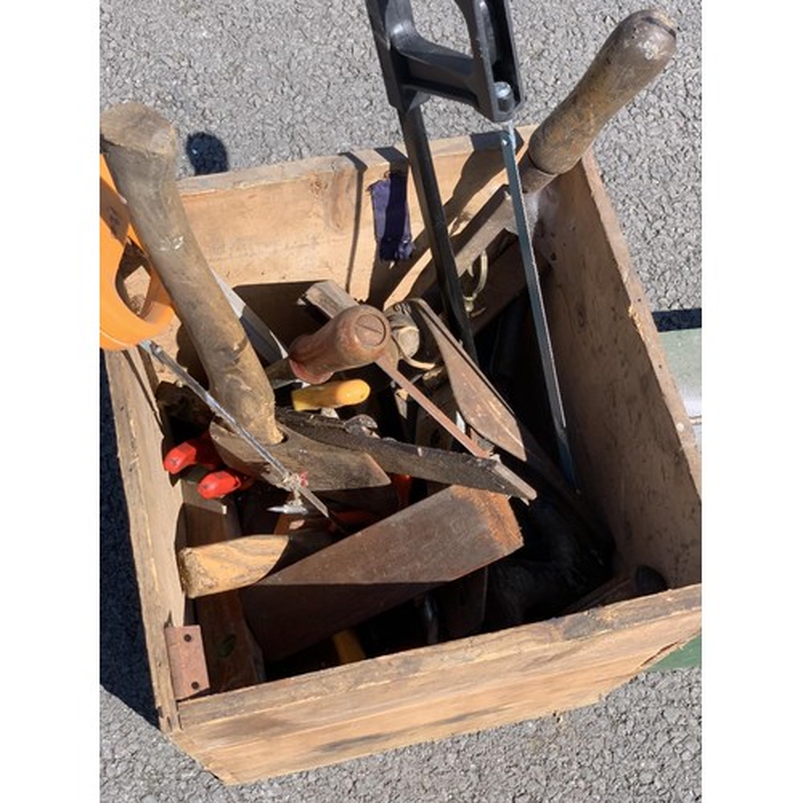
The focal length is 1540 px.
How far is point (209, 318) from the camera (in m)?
1.025
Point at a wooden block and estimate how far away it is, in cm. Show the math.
Position in the image: (379, 569)
Edge pixels: (251, 627), (511, 511)
Size in the image = sqrt((511 - 251)**2 + (627 - 511)**2) = 285 px
Real size ~ 21.5 cm
Depth = focal length * real size / size in the image = 1540 * 21.5 / 285 = 116.2 cm
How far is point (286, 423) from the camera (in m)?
1.195
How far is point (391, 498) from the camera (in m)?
1.209
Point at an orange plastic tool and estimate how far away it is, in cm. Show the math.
Position in the image: (110, 264)
Edge pixels: (101, 154), (135, 344)
Size in the image = sqrt((135 - 101)**2 + (344 - 154)**2) = 193 px
Real size ~ 12.4 cm
Depth = focal length * real size / size in the image = 1540 * 12.4 / 193 = 98.9 cm
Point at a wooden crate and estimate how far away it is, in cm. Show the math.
Position in the image: (603, 432)
Edge pixels: (395, 745), (472, 138)
Size in the image = sqrt((472 - 395)**2 + (745 - 138)**2) = 612 px
Real size ~ 48.1 cm
Depth = focal length * real size / size in the image = 1540 * 48.1 / 612 = 121.0 cm
